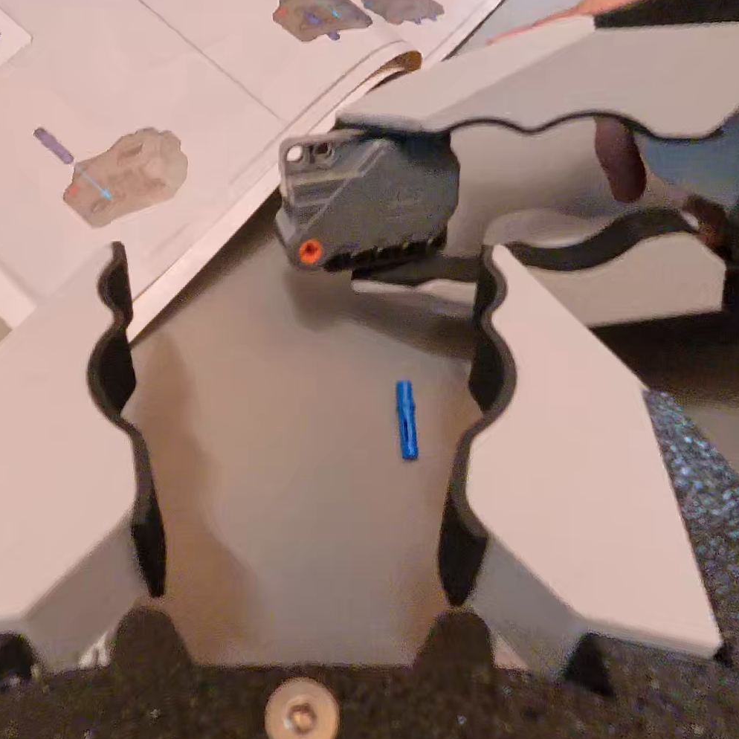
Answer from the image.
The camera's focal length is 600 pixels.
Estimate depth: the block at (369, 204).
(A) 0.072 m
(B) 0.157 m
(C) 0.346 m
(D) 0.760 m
B
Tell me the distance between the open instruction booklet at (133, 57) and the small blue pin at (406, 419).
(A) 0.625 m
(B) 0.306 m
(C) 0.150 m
C
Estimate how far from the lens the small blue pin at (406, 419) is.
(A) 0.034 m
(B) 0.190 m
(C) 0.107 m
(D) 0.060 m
B
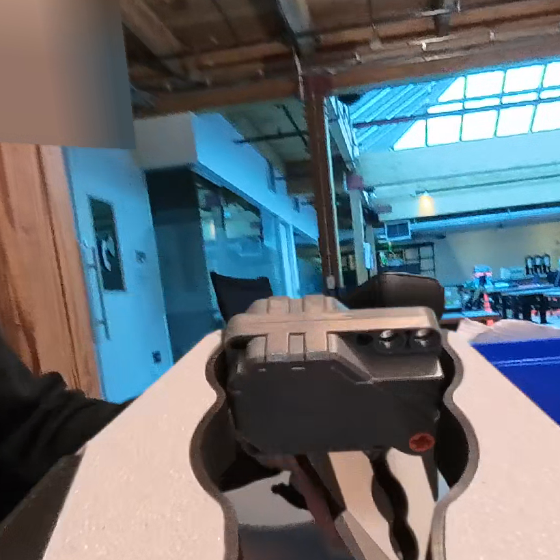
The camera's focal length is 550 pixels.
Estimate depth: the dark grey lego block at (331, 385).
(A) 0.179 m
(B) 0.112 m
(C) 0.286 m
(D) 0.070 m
B
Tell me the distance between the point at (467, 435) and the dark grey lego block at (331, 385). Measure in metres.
0.032 m
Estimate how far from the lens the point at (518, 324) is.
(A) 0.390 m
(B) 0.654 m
B
